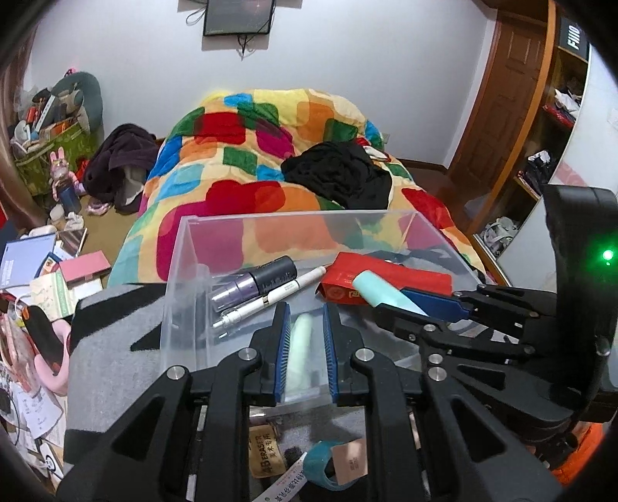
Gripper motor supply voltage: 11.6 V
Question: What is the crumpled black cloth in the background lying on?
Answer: The multicoloured quilt

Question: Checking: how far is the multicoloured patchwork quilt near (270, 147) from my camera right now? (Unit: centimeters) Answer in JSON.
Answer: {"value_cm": 66.4}

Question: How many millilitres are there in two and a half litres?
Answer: There are 2,500 millilitres in two and a half litres.

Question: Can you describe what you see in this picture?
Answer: My black gripper is held in front of a clear plastic box with a few small items in it, in a cluttered bedroom with a colourful quilt on the bed.

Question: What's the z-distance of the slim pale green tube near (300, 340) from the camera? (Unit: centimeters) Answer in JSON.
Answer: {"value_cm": 11.6}

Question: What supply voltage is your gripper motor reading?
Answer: My gripper motor supply is reading 11.6 V.

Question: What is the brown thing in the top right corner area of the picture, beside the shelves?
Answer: A wooden door

